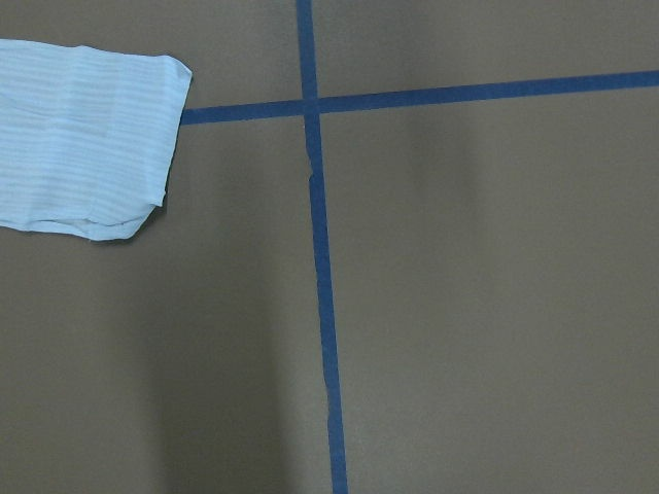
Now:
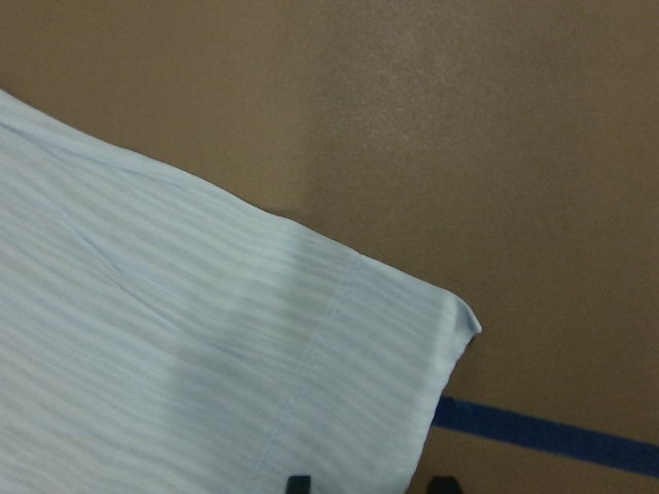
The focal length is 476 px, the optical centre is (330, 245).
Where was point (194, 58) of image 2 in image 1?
out of view
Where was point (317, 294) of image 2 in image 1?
[113, 81]
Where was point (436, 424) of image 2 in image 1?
[187, 124]
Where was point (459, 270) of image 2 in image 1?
[178, 47]
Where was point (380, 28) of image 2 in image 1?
out of view
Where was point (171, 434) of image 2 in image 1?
[66, 170]
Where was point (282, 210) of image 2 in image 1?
[82, 45]
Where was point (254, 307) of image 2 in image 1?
[85, 97]
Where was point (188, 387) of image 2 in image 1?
[67, 145]
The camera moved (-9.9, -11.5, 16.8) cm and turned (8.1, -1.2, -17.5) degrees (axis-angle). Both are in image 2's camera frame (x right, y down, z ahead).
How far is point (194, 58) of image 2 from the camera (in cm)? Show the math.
In image 1: out of view, so can't triangulate
Depth ~ 16.9 cm
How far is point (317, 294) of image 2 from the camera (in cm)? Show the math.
In image 1: (113, 81)
Lens distortion: small
With the camera's turn undone = (113, 81) rotated by (-8.1, 1.2, 17.5) degrees = (180, 101)
Parallax in y = 101 - 294 = -193 px
Pixels from centre = 101 - 245 = -144 px
Depth = (focal length * move down - pixels from centre * move ahead) / parallax = (476 * (-11.5) - (-144) * 16.8) / (-193) = (-5474 - (-2419.2)) / (-193) = -3054.8 / (-193) = 15.8 cm
